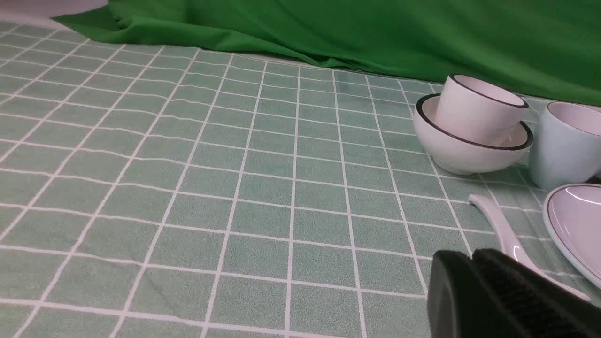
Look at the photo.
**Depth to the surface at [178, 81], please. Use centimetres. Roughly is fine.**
51cm

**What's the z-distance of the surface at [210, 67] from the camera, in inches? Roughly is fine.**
22in

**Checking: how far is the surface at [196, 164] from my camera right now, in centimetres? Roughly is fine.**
38cm

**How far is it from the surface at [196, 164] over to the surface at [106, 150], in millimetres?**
81mm

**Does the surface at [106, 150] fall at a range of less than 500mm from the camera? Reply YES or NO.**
YES

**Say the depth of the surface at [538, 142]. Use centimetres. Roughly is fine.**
42cm

